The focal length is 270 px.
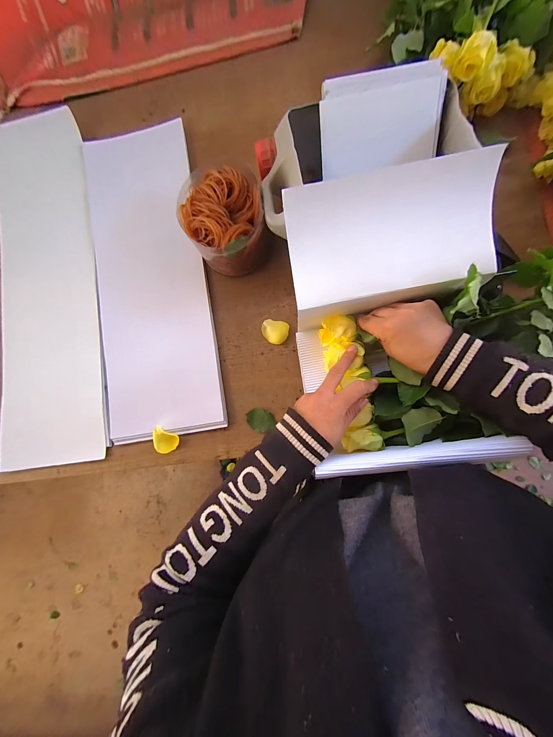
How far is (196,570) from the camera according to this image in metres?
0.257

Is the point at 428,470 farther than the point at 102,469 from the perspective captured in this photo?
No

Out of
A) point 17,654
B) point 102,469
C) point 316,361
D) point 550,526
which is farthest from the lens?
point 17,654

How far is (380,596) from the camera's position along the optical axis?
0.198m

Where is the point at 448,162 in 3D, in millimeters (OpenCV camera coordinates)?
(167, -201, 263)

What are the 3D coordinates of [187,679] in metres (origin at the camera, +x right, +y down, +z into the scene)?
(-0.062, 0.217, 0.182)

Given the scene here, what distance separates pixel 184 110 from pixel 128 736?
0.844 metres

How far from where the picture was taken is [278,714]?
14.3cm

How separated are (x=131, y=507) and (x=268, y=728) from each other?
59.79 inches

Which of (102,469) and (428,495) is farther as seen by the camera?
(102,469)

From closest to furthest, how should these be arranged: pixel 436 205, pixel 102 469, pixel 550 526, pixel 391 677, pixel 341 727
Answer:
1. pixel 341 727
2. pixel 391 677
3. pixel 550 526
4. pixel 436 205
5. pixel 102 469

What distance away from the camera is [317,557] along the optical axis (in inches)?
7.87

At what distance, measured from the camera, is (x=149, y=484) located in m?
1.338

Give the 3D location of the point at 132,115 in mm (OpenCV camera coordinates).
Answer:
(-293, -513, 544)

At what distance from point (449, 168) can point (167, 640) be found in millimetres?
497

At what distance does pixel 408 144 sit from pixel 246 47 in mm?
429

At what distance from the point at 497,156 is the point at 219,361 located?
0.422 m

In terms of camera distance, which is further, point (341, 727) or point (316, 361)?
point (316, 361)

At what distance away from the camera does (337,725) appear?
12.4 centimetres

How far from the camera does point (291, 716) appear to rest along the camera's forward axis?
5.40 inches

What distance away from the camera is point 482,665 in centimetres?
12.3

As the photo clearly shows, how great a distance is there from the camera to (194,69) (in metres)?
0.538

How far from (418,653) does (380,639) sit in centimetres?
2.8
